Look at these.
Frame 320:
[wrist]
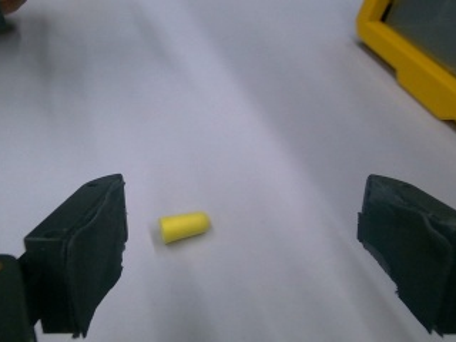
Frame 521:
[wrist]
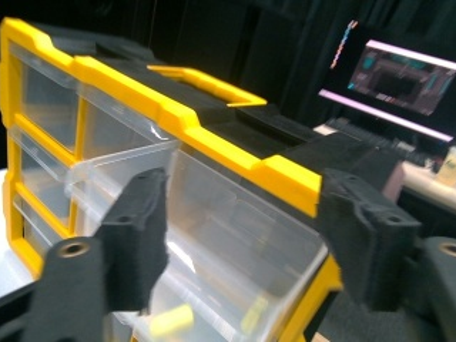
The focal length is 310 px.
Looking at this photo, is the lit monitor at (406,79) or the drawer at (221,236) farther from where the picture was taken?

The lit monitor.

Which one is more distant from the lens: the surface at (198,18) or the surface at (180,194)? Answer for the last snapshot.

The surface at (198,18).

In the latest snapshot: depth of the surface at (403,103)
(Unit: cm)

Roughly 144.0 cm.

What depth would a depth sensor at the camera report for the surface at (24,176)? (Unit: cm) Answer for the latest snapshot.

Roughly 37.7 cm.

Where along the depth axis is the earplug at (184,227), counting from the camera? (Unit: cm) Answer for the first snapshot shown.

Roughly 14.5 cm.

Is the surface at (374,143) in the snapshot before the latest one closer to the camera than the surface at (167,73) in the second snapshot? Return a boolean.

True

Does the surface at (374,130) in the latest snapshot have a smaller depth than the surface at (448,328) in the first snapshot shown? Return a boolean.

False

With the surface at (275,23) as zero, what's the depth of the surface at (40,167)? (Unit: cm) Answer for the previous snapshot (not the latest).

Roughly -14.8 cm.

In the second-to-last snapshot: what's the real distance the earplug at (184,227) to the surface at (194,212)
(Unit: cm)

Roughly 1.0 cm.

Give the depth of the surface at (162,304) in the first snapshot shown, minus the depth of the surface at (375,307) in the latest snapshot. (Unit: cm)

5.9 cm.

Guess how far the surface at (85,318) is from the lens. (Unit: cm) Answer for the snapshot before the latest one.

Roughly 6.6 cm.

